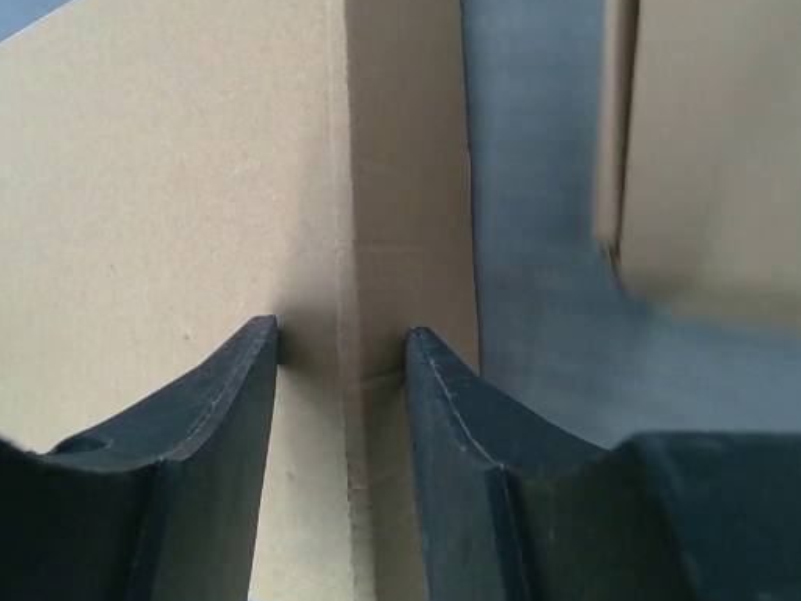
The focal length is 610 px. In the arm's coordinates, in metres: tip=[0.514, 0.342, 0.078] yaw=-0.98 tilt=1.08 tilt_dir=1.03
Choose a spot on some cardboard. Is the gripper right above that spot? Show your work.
Cardboard: pixel (220, 140)
Spot straight below the gripper: (338, 337)
Gap right in the image: about -0.031 m
Gap up in the image: about 0.051 m
Image right, in the arm's axes = (cos(yaw), sin(yaw)) = (cos(-0.98), sin(-0.98)) = (0.557, -0.830)
Image up, in the arm's axes = (-sin(yaw), cos(yaw)) = (0.830, 0.557)
Move = gap right * image right + gap up * image up = -0.031 * (0.557, -0.830) + 0.051 * (0.830, 0.557) = (0.025, 0.054) m
Goal = tip + move = (0.514, 0.342) + (0.025, 0.054) = (0.539, 0.396) m
Length of the move = sqrt(0.025^2 + 0.054^2) = 0.060 m
Lined up (within 0.02 m)? 0.060 >= 0.02, so no
